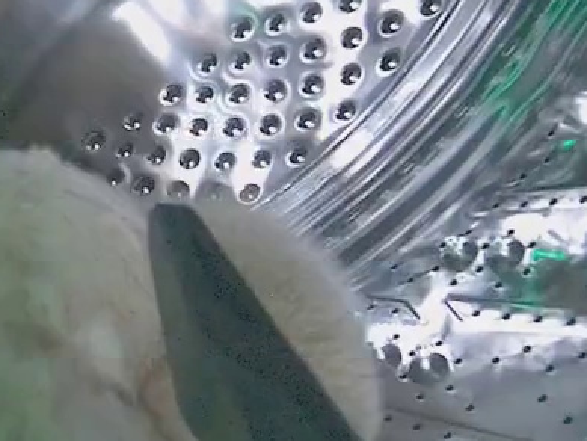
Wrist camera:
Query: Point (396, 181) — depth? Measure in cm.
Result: 32.8 centimetres
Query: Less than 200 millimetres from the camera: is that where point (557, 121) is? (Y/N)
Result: N
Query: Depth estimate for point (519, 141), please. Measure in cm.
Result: 32.0 centimetres
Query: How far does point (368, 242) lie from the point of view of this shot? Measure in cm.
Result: 32.7 centimetres
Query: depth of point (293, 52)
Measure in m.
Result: 0.303 metres
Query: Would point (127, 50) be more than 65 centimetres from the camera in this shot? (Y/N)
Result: N
